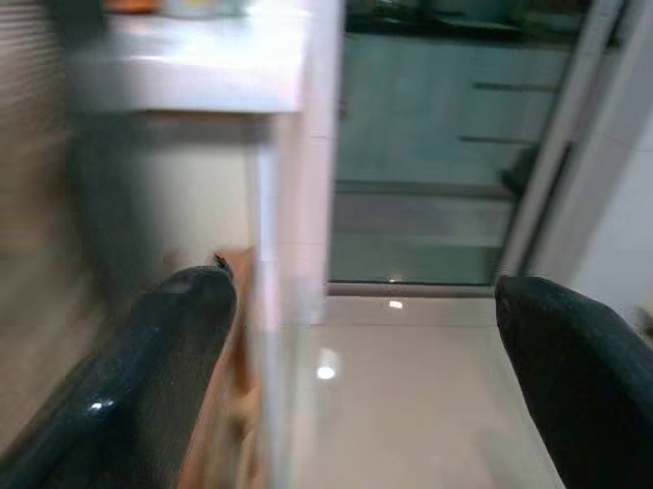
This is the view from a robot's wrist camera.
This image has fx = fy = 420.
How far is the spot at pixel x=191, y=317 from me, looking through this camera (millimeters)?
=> 77 millimeters
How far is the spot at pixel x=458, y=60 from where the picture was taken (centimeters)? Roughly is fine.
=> 94 centimeters
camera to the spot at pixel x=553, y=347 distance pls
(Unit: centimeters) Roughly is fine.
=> 8 centimeters
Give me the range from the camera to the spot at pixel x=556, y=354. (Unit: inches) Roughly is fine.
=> 3 inches
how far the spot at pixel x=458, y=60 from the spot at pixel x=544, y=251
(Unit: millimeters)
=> 561 millimeters
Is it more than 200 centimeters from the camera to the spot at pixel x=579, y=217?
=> nope
